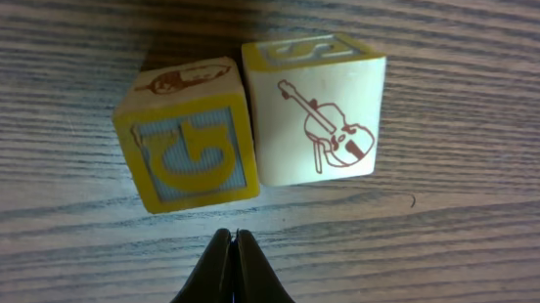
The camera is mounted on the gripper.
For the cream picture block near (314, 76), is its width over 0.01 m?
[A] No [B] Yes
B
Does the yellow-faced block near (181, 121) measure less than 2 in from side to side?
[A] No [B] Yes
B
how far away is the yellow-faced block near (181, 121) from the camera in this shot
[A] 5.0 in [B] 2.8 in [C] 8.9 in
B
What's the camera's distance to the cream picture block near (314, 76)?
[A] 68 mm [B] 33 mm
A
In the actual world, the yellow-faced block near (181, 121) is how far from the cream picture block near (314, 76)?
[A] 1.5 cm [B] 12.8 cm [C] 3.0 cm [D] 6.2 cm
C
